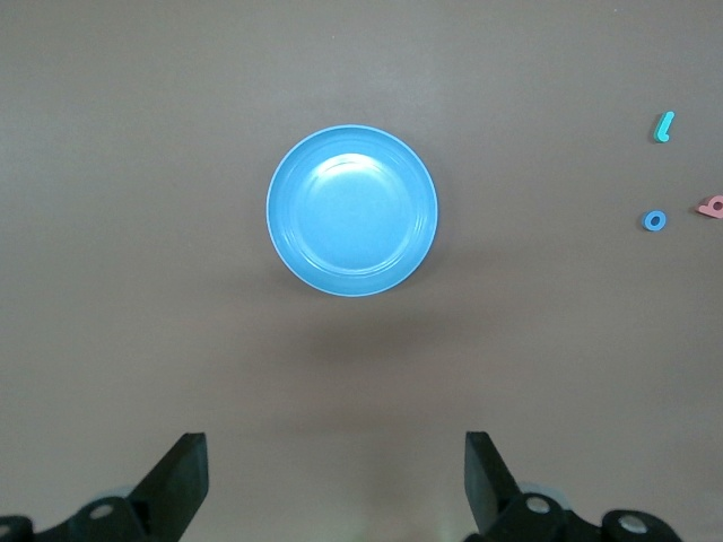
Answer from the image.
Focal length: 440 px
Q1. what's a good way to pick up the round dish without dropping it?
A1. grip it by the rim and keep it level as you lift.

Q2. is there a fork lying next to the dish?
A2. no, there's no fork

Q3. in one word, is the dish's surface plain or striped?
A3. plain

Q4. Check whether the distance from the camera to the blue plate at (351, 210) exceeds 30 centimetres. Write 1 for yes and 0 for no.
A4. 1

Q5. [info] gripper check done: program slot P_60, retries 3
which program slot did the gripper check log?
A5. P_60

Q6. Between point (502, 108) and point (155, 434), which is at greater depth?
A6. point (155, 434)

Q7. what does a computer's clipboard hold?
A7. stuff you've copied or cut

